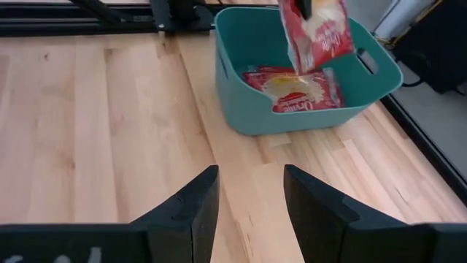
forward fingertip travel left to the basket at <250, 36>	348 mm
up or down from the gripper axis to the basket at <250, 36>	up
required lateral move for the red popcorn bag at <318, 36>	right
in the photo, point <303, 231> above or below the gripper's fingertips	below
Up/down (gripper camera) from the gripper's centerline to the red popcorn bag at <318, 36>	up
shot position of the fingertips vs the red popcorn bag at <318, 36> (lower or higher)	lower
